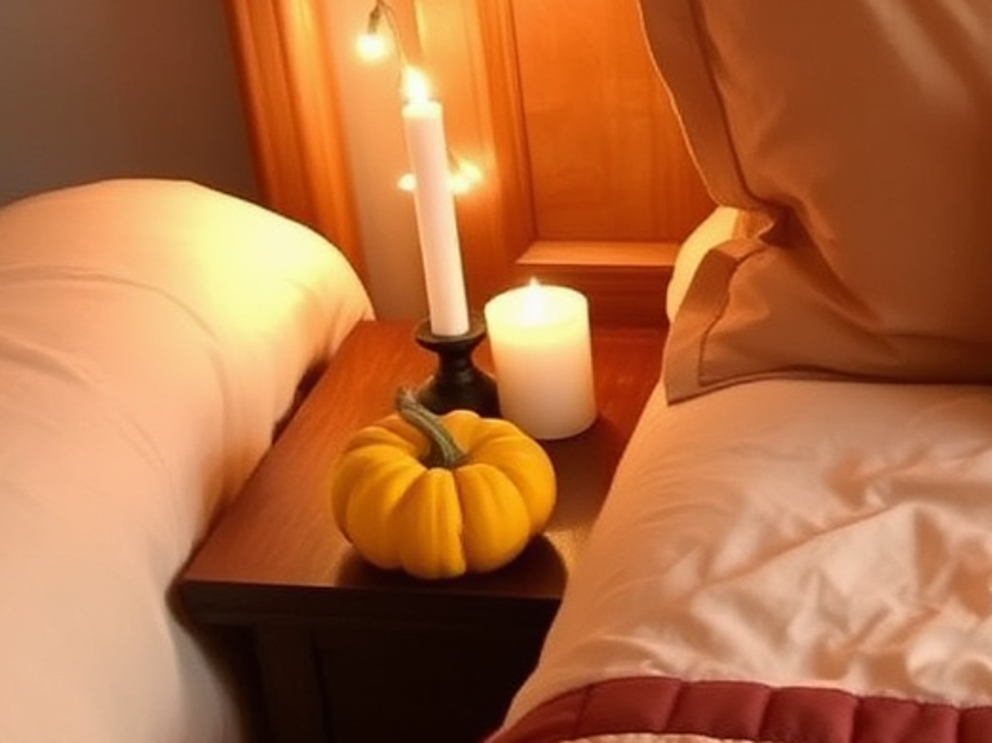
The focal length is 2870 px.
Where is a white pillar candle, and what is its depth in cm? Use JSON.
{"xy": [434, 217], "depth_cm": 223.1}
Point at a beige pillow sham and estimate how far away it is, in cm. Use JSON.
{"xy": [941, 73], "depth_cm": 208.0}
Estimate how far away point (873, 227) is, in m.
2.114
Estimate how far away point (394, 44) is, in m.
2.544
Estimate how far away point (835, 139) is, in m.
2.109
